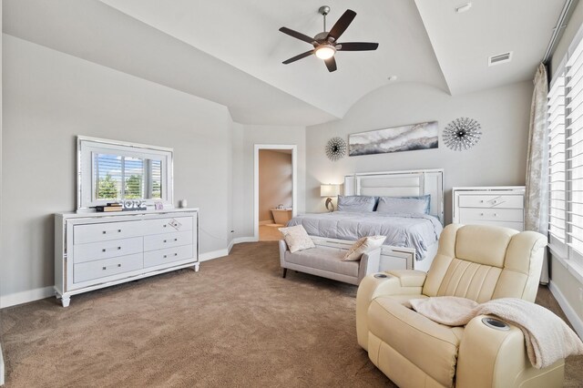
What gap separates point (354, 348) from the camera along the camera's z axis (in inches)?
80.0

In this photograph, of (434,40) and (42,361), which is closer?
(42,361)

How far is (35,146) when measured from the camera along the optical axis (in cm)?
299

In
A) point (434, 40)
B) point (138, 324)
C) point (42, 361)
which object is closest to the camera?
point (42, 361)

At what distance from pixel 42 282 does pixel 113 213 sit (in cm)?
106

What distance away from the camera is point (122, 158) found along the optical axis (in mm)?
3646

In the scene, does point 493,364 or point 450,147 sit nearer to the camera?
point 493,364

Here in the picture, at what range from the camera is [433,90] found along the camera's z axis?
489 cm

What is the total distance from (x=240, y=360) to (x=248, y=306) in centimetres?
89

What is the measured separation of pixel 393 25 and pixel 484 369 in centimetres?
380

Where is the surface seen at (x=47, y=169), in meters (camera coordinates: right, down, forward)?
(-2.80, -0.28, 3.06)

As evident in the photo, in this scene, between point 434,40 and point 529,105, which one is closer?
point 434,40

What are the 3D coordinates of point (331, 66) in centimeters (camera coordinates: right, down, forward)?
(51, -165, 346)

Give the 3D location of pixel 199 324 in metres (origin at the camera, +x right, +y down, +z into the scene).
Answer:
(-0.83, 1.19, 2.43)

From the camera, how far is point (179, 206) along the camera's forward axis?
4387 millimetres

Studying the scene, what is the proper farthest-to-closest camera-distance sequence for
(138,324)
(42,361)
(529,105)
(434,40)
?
(529,105) > (434,40) > (138,324) > (42,361)

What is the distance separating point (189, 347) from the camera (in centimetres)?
207

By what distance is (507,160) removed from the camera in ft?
13.9

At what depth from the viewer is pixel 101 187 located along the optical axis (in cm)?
344

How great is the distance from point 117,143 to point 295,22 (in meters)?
2.79

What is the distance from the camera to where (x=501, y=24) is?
8.96 feet

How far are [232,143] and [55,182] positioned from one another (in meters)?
3.48

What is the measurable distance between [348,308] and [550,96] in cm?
352
